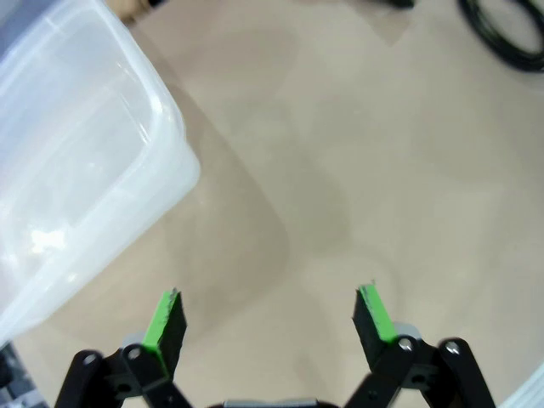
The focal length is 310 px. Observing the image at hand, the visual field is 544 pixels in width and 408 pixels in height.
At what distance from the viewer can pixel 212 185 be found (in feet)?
0.89

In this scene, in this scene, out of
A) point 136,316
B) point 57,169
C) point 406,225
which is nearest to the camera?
point 406,225

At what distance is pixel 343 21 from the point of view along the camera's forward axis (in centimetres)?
27.2

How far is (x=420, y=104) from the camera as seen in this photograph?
0.833 ft

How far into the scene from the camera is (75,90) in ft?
0.95

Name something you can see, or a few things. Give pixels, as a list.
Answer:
- clear plastic bin (77,153)

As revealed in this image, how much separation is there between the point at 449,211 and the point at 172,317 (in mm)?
238

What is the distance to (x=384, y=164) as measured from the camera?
253mm

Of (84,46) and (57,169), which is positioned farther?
(57,169)

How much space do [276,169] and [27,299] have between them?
23.2 centimetres

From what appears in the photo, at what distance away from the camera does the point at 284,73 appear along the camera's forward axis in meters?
0.27

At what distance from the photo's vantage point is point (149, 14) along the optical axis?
0.30 metres

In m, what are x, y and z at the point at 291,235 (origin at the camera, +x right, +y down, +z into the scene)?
(0.017, 0.022, 0.257)

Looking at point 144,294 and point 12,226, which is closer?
point 144,294

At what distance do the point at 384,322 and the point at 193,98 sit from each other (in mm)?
261

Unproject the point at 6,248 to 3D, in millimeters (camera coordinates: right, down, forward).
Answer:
(-343, 51, 289)

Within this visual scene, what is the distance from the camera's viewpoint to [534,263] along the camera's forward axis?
0.734ft

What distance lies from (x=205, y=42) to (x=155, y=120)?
181 mm
